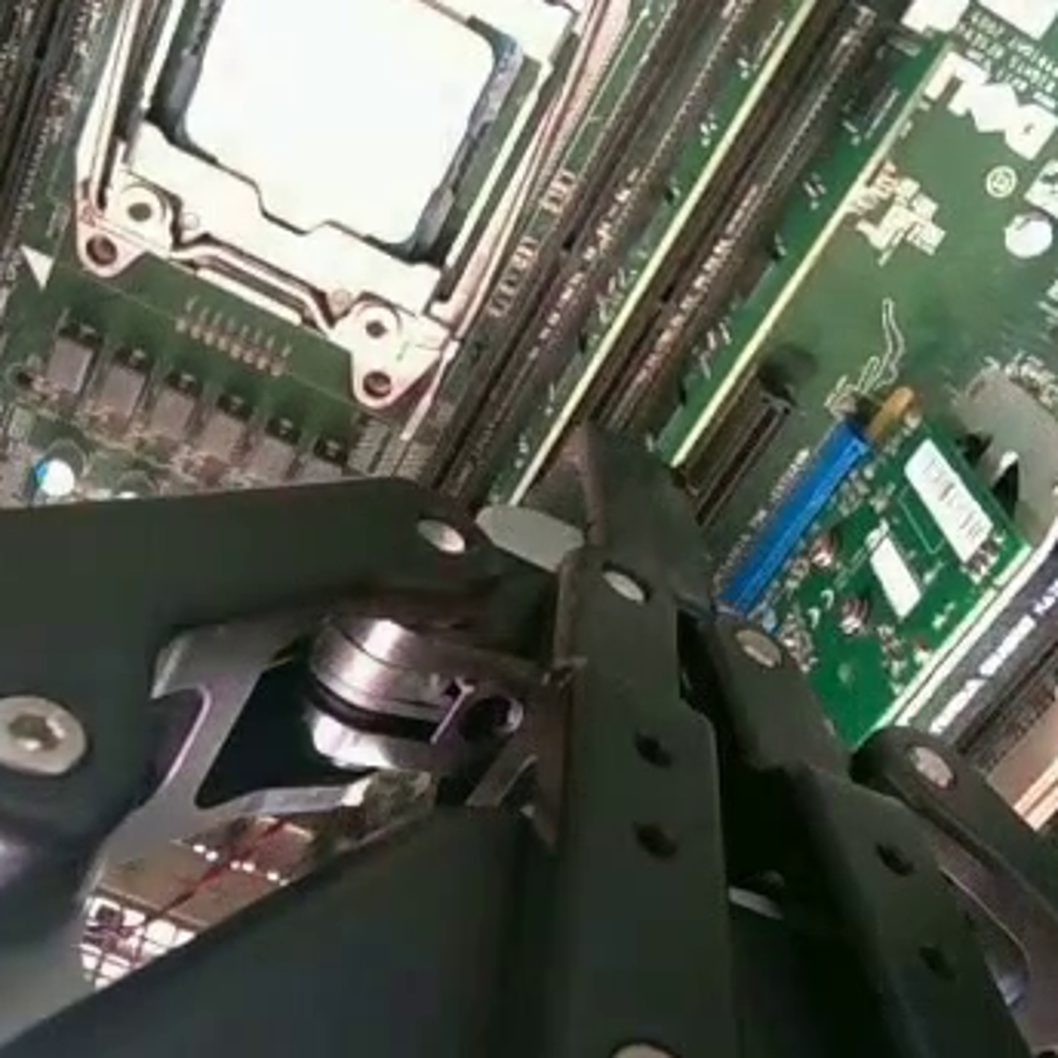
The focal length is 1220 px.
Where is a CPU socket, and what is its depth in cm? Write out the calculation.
Pixel: (364, 44)
Edge pixels: (118, 27), (560, 157)
Apparent size = sqrt((560 - 118)^2 + (157 - 27)^2) = 461 px
Actual size: about 7.8 cm
Distance = focal length * actual size / apparent size = 1220 * 7.8 / 461 = 20.6 cm
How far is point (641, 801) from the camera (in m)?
0.089
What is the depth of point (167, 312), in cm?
23.0
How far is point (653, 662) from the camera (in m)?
0.115
